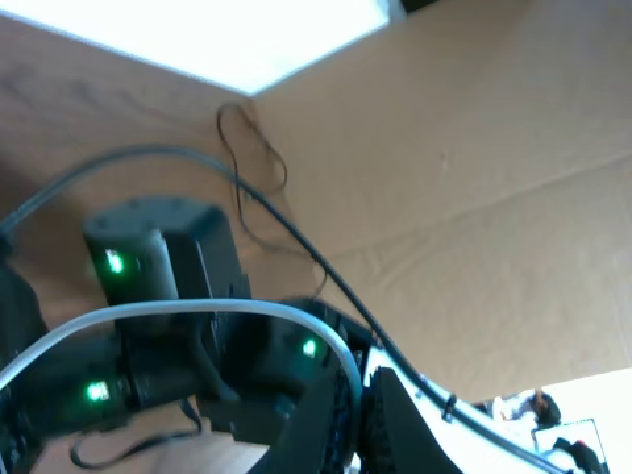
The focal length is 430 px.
Question: What's the camera depth reading for the spot at (26, 311)? Report lengths in cm. Digits only.
Answer: 24.9

Question: Okay, the spot at (141, 350) versus the spot at (593, 274): which one's closer to the camera?
Answer: spot at (141, 350)

Question: Estimate the distance that separates the spot at (593, 274) and the spot at (465, 316). Report lengths in cm. Digits only.
Answer: 26.5

Question: At what distance from the camera does the spot at (470, 354) appear? Report lengths in cm. Digits only.
Answer: 89.9

Question: From this vantage point, how far off is the spot at (215, 40)? Report lengths in cm. Digits only.
Answer: 73.5

Question: Checking: how far is the spot at (456, 375) from my camera right now? Report lengths in cm. Digits only.
Answer: 91.7

